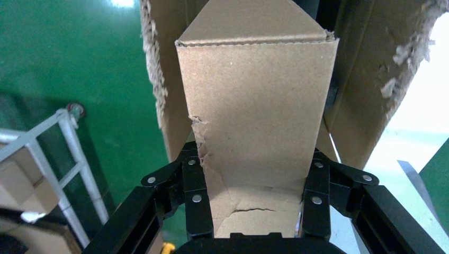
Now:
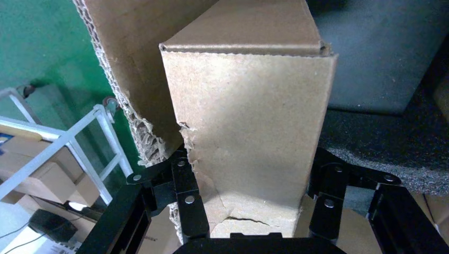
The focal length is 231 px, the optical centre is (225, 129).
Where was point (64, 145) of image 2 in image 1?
[24, 146]
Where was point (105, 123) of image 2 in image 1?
[68, 128]
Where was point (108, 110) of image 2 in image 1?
[72, 115]
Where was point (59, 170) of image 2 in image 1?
[17, 170]
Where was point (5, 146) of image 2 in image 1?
out of view
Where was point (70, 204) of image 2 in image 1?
[23, 216]
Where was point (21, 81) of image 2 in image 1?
out of view
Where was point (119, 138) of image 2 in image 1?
[82, 145]
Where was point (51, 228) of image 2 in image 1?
out of view
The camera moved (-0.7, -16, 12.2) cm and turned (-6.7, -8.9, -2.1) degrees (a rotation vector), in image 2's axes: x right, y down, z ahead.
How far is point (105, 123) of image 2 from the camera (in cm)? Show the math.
Same point in image 1: (68, 128)
Lens distortion: small
Without the rotation = (68, 128) rotated by (6.7, 8.9, 2.1) degrees = (115, 97)
Parallax in y = 97 − 123 = -26 px
Pixels from centre = 97 − 129 = -32 px
Depth = (focal length × move down − pixels from centre × move ahead) ÷ parallax = (231 × (-16) − (-32) × 12.2) ÷ (-26) = (-3696 − (-390.4)) ÷ (-26) = -3305.6 ÷ (-26) = 127.1 cm
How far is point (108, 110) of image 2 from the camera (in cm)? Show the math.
Same point in image 1: (72, 115)
Lens distortion: small
Without the rotation = (72, 115) rotated by (6.7, 8.9, 2.1) degrees = (118, 85)
Parallax in y = 85 − 110 = -25 px
Pixels from centre = 85 − 129 = -44 px
Depth = (focal length × move down − pixels from centre × move ahead) ÷ parallax = (231 × (-16) − (-44) × 12.2) ÷ (-25) = (-3696 − (-536.8)) ÷ (-25) = -3159.2 ÷ (-25) = 126.4 cm
